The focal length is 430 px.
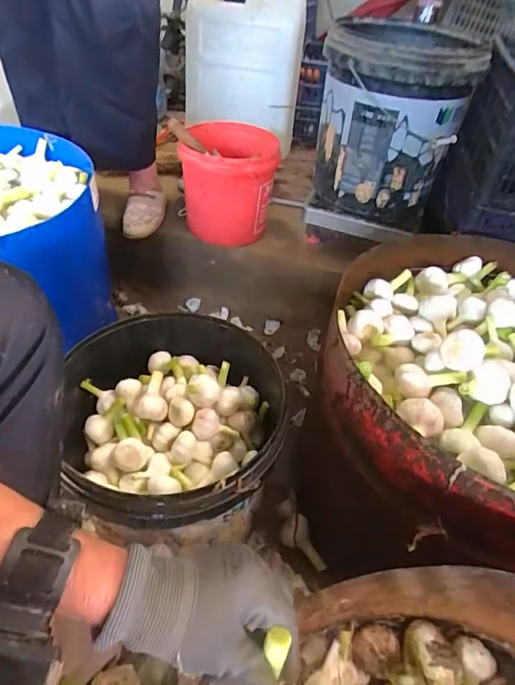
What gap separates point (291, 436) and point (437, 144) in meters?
0.767

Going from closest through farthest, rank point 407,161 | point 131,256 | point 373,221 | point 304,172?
1. point 407,161
2. point 373,221
3. point 131,256
4. point 304,172

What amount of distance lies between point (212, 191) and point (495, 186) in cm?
64.7

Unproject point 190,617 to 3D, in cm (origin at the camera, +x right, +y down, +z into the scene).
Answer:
(-3.8, 15.7, 24.8)

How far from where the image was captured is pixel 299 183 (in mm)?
1447

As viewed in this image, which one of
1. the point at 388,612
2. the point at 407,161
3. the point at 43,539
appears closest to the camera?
the point at 43,539

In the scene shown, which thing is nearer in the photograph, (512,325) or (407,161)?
(512,325)

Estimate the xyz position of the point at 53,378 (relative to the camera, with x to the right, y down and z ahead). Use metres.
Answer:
(-0.172, 0.030, 0.368)

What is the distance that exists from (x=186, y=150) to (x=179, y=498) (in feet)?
2.738

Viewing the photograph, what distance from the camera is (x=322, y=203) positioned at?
1160 millimetres

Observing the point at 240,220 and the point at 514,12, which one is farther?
the point at 514,12

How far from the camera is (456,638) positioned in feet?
1.723

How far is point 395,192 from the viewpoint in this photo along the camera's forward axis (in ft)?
3.532

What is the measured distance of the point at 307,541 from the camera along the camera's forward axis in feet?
2.701

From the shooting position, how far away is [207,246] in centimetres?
123.6

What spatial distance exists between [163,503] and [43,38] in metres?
1.119

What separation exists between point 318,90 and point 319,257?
737 mm

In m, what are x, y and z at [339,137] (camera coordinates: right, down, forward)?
(0.197, -0.494, 1.046)

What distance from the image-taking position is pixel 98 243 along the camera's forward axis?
1.080 metres

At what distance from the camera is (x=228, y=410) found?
0.740 meters

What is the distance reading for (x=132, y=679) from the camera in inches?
17.72

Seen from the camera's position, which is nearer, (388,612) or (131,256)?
(388,612)

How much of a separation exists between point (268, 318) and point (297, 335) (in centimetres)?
11.7
